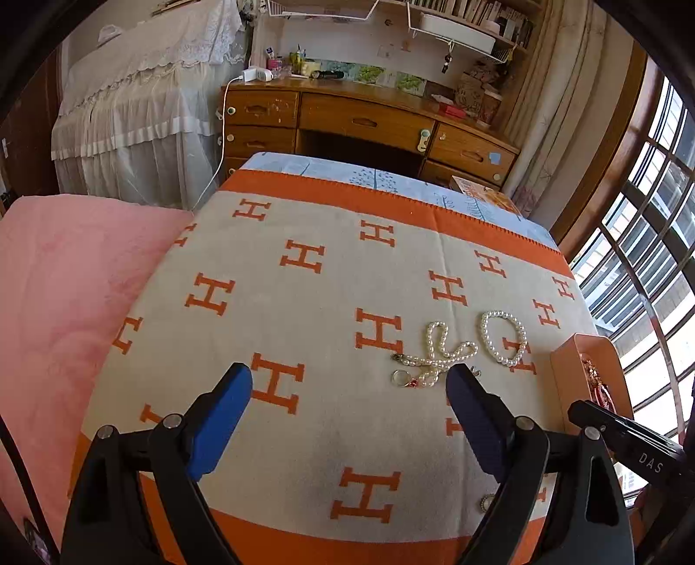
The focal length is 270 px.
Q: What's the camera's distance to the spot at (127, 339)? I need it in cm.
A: Approximately 19.7 cm
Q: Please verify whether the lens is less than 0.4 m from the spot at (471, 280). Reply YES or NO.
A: YES
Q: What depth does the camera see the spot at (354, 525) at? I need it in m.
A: Approximately 0.143 m
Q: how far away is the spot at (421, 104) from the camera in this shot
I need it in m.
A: Approximately 0.852 m
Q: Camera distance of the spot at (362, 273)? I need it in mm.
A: Approximately 297 mm
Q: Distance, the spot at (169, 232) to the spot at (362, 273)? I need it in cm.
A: Approximately 44.9 cm
